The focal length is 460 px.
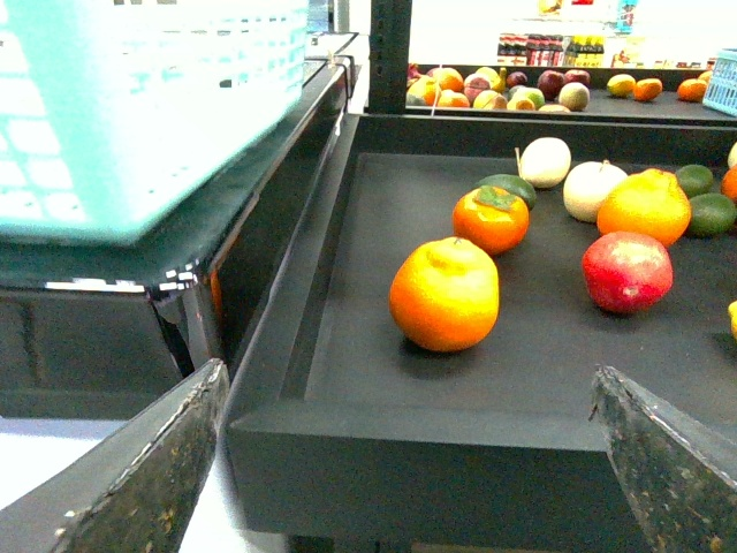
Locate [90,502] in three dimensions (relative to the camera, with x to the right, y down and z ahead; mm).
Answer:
(-37, 30, 61)

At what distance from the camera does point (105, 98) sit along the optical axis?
0.501ft

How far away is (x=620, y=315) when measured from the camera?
0.434m

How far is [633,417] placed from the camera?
0.085 meters

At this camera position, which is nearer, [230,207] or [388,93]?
[230,207]

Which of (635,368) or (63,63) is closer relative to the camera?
(63,63)

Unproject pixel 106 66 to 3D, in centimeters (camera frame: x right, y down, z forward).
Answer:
(-8.6, -7.1, 15.0)

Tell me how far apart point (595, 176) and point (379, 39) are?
766 millimetres

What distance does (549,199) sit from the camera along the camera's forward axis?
708 millimetres

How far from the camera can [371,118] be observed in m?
0.809

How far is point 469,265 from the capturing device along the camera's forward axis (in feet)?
1.166

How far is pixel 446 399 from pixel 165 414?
0.919 feet

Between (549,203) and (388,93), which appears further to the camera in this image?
(388,93)

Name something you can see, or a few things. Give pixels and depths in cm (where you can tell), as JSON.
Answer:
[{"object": "teal basket", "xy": [138, 104]}, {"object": "orange", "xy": [443, 293], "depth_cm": 34.6}]

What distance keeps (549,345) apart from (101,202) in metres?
0.349

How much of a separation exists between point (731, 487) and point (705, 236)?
66.7 cm

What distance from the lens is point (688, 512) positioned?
74 millimetres

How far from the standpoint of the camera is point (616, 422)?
0.296 ft
